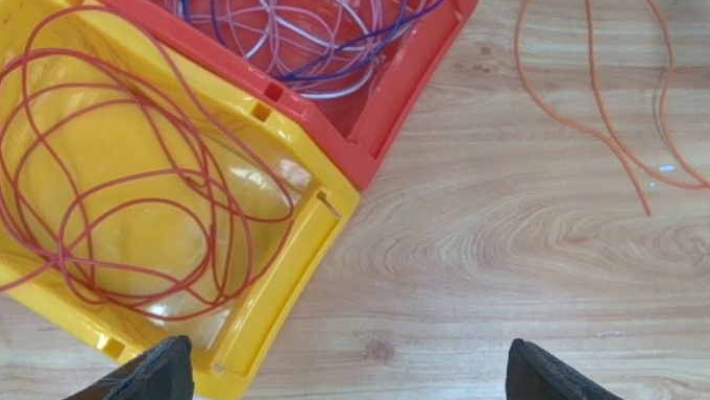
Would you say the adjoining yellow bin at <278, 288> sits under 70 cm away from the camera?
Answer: yes
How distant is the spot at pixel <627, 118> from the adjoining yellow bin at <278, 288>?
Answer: approx. 22.8 cm
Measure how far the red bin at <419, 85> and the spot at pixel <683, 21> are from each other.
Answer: approx. 18.2 cm
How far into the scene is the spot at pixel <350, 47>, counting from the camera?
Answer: approx. 37.0 cm
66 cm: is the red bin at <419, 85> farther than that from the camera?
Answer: no
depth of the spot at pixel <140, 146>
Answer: approx. 35.4 cm
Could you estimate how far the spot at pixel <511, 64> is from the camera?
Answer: approx. 39.3 cm
